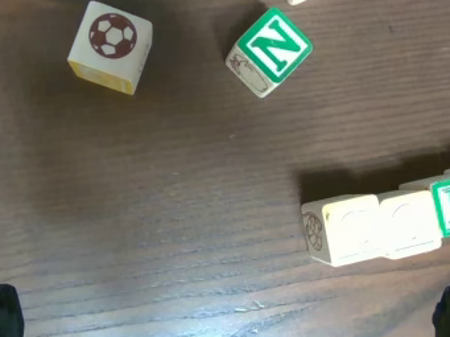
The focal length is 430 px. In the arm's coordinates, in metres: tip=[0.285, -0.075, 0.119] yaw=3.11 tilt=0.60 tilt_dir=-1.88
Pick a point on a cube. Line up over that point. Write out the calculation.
Cube: pixel (111, 46)
Where the gripper would land: (175, 254)
Error right in the picture ≈ -0.034 m
Error up in the picture ≈ 0.095 m
Picture right, in the arm's axes = (cos(yaw), sin(yaw)) = (cos(3.11), sin(3.11)) = (-1.000, 0.032)
Picture up, in the arm's axes = (-sin(yaw), cos(yaw)) = (-0.032, -1.000)
Move = error right * picture right + error up * picture up = -0.034 * (-1.000, 0.032) + 0.095 * (-0.032, -1.000) = (0.031, -0.096) m
Goal = tip + move = (0.285, -0.075) + (0.031, -0.096) = (0.316, -0.171) m
Length of the move = sqrt(0.031^2 + (-0.096)^2) = 0.101 m
Lined up already (within 0.02 m)? 0.101 >= 0.02, so no
